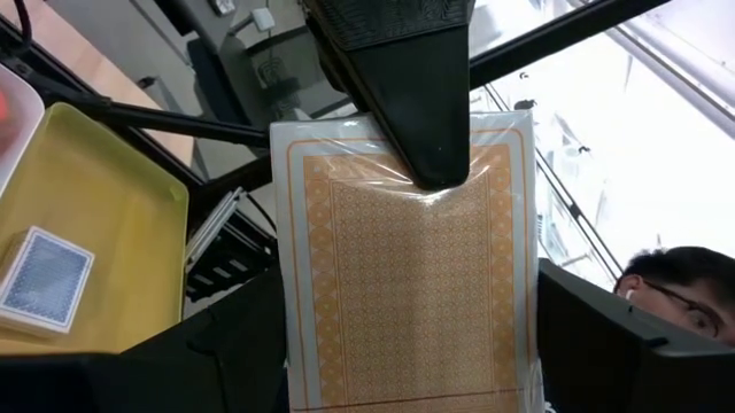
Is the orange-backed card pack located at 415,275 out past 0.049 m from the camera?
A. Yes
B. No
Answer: A.
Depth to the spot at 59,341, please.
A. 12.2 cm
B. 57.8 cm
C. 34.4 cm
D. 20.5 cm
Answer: C.
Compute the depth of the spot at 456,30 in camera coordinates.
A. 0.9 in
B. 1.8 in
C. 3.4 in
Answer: C.
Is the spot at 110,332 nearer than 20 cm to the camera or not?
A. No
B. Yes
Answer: A.
